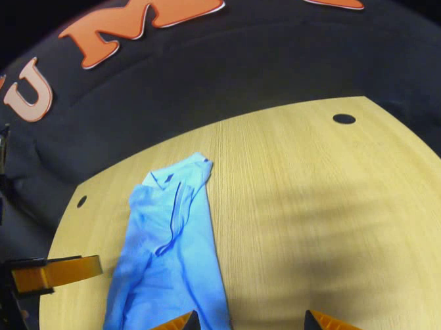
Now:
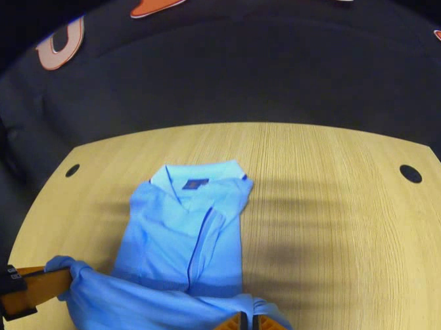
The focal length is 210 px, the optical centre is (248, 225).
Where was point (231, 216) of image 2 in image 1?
[198, 186]
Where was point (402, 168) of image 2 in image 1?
[335, 117]
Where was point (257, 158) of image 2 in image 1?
[214, 146]
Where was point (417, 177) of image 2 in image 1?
[350, 119]
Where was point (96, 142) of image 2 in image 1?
[95, 175]
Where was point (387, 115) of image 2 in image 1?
[308, 81]
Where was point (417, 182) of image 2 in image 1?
[350, 122]
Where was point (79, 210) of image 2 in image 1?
[93, 223]
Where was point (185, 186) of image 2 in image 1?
[167, 180]
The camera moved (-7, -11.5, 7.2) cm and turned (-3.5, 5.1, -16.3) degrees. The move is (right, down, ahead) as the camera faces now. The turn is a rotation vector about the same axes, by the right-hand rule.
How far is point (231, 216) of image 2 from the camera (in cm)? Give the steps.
Match in image 1: (198, 186)
Lens distortion: too large to triangulate
Depth by eye ~ 28.6 cm
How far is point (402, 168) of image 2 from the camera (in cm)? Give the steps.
Match in image 1: (335, 117)
Lens distortion: too large to triangulate
Depth by eye ~ 33.4 cm
